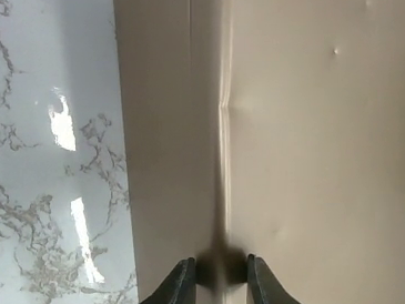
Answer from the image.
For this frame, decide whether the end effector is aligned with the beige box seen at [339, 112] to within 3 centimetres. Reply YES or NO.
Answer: NO.
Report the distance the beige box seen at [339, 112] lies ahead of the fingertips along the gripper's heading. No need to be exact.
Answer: Approximately 4 centimetres.
